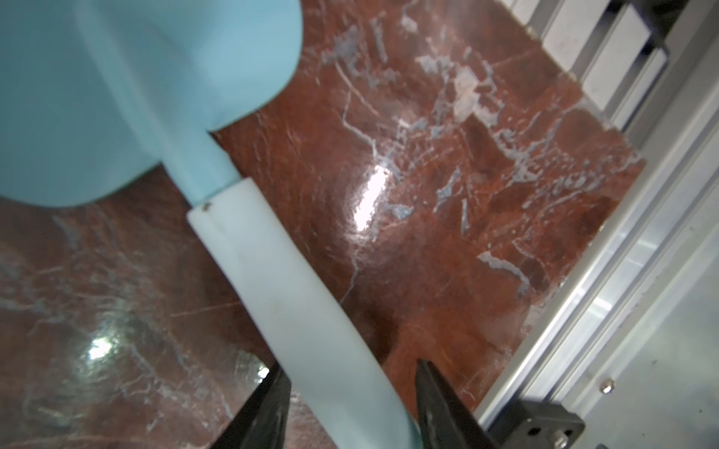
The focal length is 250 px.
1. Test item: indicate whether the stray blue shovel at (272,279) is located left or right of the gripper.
My answer: left.
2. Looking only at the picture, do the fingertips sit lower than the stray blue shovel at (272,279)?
Yes.
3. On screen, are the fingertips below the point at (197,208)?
Yes.
